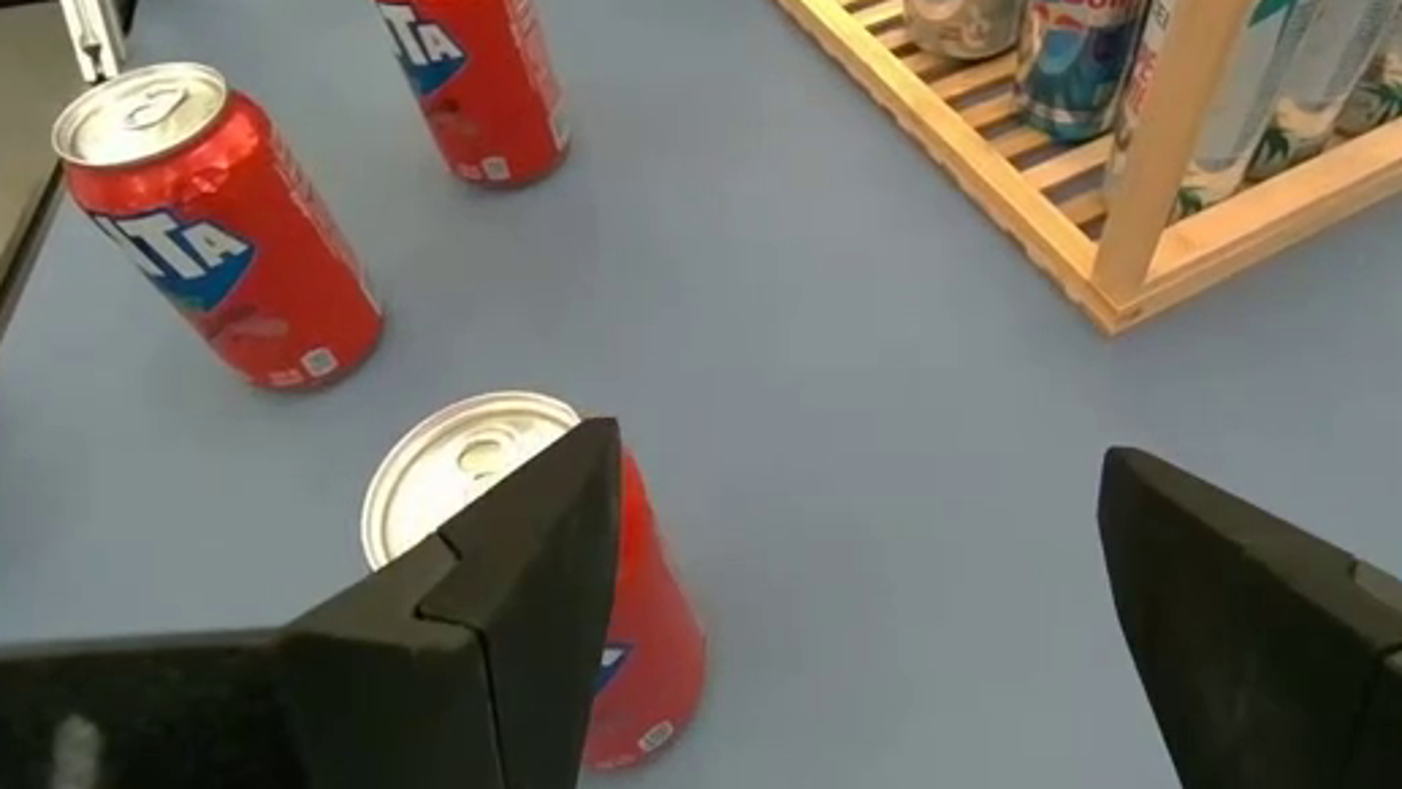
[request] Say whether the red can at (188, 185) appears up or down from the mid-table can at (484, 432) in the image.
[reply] up
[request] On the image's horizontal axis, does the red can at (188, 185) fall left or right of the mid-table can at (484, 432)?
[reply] left
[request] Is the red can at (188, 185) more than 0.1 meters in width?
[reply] No
